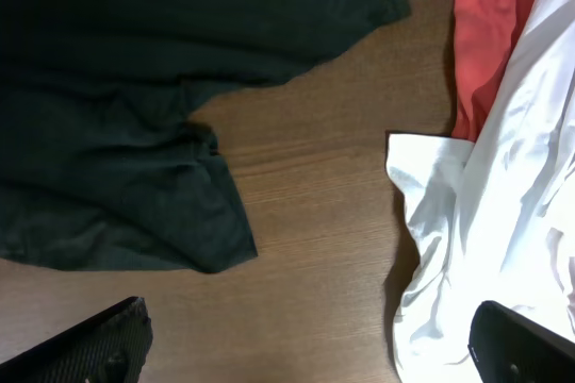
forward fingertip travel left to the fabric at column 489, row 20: 291 millimetres.
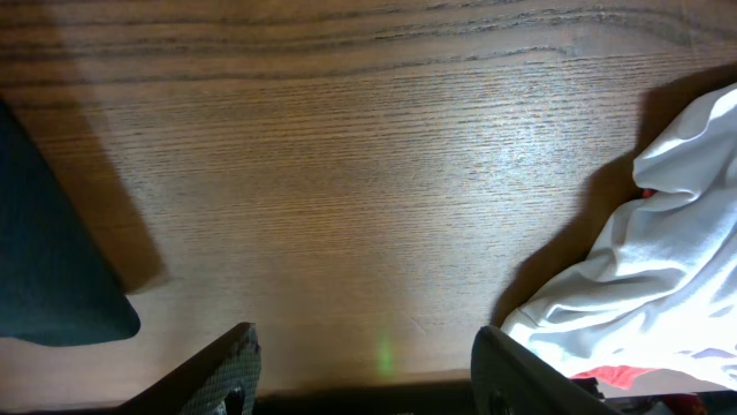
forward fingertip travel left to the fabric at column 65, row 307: 76 millimetres.
